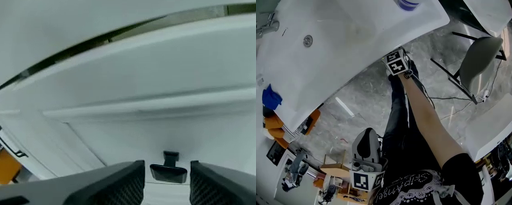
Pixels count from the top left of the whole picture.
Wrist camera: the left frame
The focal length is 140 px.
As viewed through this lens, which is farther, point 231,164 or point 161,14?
point 231,164

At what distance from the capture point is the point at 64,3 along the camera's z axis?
0.060 meters

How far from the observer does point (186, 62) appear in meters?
0.054

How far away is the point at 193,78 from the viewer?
0.188ft

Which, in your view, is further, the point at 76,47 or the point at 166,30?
the point at 76,47

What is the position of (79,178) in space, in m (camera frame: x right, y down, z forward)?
(-0.032, 0.046, 0.080)

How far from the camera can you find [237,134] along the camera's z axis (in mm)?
71

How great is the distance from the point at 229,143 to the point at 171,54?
7.8 cm

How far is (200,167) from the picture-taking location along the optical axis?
0.284 feet

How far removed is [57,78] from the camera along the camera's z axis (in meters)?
0.095

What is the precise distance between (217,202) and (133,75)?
88 mm

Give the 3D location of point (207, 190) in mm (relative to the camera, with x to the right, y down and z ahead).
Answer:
(49, 61, 71)

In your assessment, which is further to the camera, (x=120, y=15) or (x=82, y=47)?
(x=82, y=47)

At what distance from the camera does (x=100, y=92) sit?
87 mm

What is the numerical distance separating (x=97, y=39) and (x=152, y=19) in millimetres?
31

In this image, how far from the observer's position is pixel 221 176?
2.60 inches

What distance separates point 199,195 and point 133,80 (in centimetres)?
9.8
